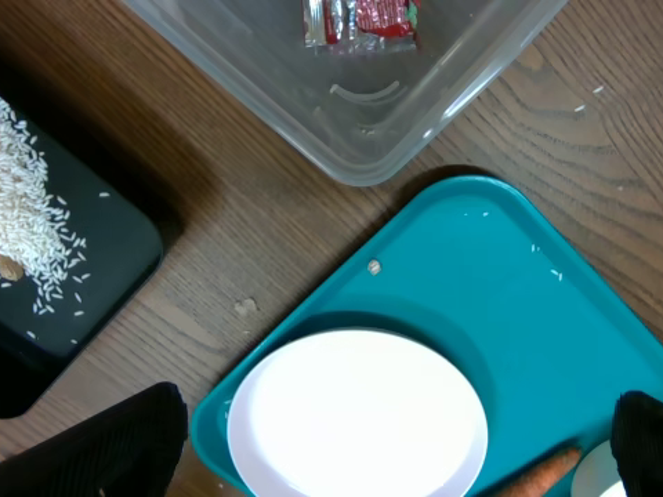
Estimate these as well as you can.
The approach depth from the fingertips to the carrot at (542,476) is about sixteen centimetres.
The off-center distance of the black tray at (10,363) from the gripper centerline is twenty-eight centimetres left.
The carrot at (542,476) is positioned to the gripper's right.
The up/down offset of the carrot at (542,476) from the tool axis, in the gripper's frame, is twenty-four centimetres down.
